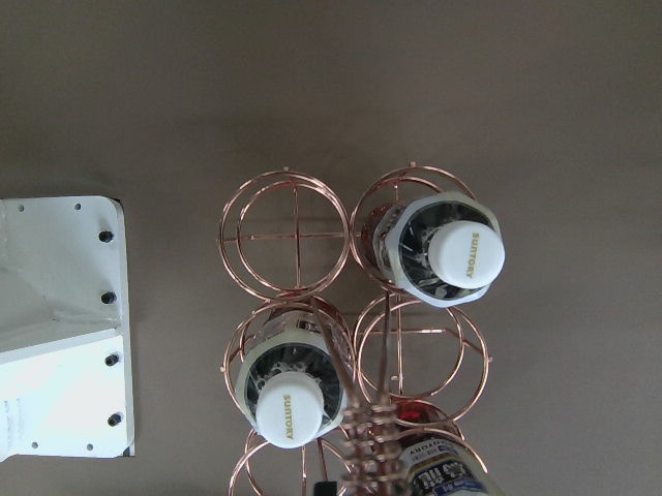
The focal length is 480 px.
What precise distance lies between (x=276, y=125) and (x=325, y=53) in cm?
8.0

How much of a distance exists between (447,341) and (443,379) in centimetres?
3.7

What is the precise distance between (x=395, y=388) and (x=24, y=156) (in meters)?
0.43

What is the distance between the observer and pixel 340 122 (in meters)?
0.45

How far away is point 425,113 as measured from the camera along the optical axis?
1.442ft

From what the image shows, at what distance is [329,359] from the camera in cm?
27.3

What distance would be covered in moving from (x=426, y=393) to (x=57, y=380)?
1.195 feet

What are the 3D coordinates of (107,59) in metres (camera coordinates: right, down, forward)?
(-0.219, -0.187, 0.468)

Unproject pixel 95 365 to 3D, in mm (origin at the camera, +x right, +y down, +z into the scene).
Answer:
(-233, 113, 475)

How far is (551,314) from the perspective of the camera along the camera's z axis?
0.44 meters

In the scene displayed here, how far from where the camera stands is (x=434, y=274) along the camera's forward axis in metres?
0.24

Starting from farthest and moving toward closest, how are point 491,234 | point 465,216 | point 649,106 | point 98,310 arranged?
point 98,310
point 649,106
point 465,216
point 491,234

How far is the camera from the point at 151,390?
484 millimetres

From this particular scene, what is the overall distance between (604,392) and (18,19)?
0.67 meters

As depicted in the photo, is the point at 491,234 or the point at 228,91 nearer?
the point at 491,234

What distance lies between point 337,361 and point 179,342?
0.26 meters

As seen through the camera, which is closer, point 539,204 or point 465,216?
point 465,216

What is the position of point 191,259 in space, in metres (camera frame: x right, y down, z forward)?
(-0.137, 0.009, 0.471)

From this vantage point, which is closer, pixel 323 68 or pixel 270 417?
pixel 270 417

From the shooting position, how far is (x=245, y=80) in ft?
1.49

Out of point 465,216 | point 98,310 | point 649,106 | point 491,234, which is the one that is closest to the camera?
point 491,234

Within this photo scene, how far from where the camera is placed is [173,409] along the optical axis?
0.48m

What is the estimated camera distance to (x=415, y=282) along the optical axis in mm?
262
